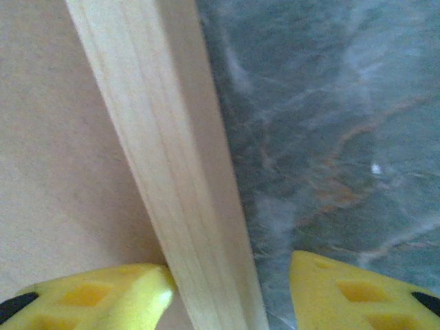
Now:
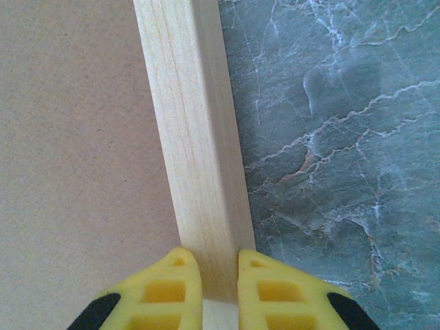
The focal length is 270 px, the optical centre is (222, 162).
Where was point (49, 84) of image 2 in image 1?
out of view
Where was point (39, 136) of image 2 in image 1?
out of view
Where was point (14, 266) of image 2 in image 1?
out of view
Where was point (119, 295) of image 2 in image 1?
on the gripper
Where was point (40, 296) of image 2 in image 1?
out of view
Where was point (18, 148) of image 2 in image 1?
out of view
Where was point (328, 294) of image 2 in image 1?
on the gripper
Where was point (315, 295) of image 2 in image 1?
on the gripper
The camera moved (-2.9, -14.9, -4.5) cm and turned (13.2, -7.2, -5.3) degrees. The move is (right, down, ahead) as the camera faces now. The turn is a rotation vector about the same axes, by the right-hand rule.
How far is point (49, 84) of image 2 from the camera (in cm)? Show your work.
Same point in image 1: out of view, so can't triangulate
Estimated depth ≈ 12.4 cm
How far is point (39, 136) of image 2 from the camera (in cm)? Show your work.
Same point in image 1: out of view, so can't triangulate
Estimated depth ≈ 13.3 cm
